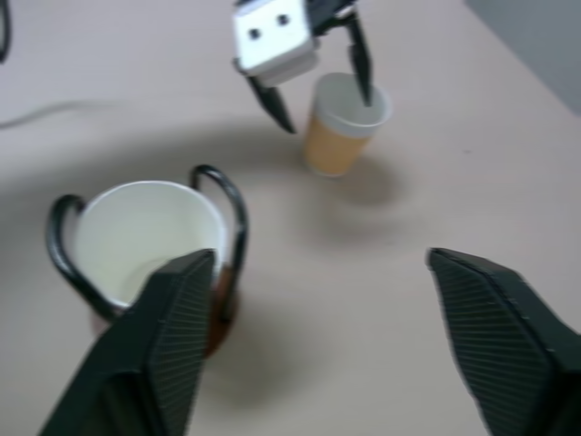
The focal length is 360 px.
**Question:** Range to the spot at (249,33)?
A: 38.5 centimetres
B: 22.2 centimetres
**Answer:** B: 22.2 centimetres

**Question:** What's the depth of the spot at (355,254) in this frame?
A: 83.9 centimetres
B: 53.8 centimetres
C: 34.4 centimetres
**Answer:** C: 34.4 centimetres

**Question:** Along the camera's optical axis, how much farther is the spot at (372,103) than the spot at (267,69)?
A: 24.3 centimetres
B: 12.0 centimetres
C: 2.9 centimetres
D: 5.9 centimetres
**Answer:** B: 12.0 centimetres

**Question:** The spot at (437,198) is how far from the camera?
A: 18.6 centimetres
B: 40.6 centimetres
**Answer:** B: 40.6 centimetres

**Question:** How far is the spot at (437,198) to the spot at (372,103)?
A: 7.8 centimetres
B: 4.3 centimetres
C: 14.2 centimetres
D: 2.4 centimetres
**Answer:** C: 14.2 centimetres

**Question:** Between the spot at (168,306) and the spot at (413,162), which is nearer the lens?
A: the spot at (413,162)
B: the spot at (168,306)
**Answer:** B: the spot at (168,306)

